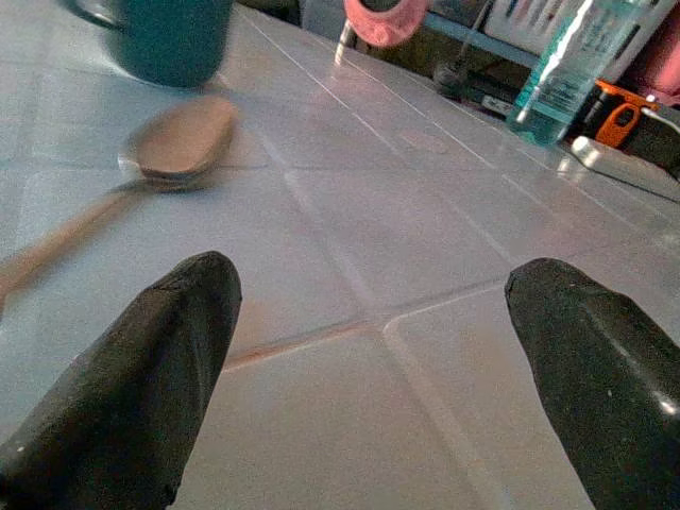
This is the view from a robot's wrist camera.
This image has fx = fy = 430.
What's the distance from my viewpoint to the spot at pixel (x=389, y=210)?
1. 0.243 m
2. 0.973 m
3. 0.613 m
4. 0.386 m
1.
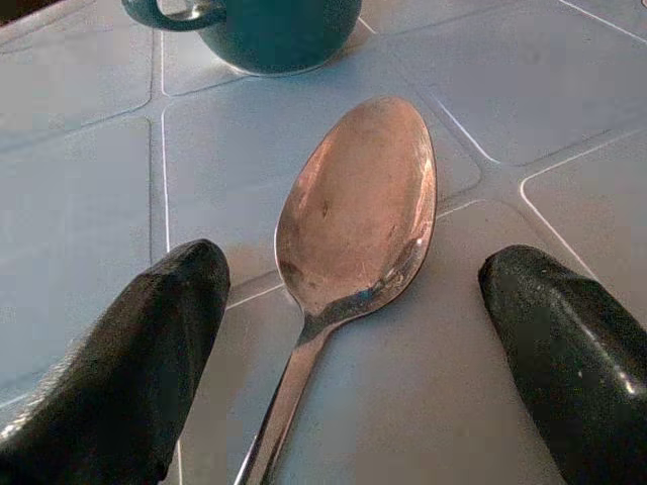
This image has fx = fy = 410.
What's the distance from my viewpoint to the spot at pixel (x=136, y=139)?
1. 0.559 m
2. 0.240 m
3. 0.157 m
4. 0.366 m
3.
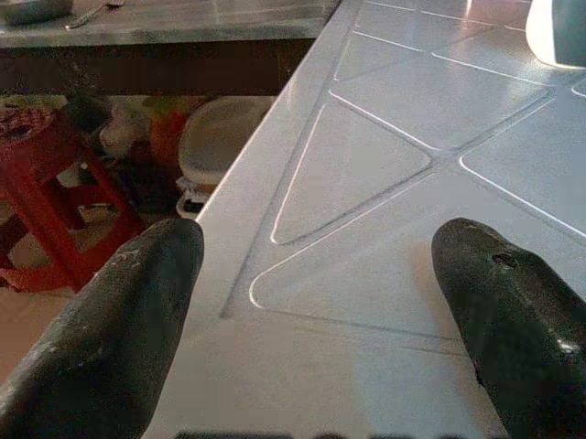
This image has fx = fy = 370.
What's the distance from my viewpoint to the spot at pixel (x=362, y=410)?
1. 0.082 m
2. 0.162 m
1.
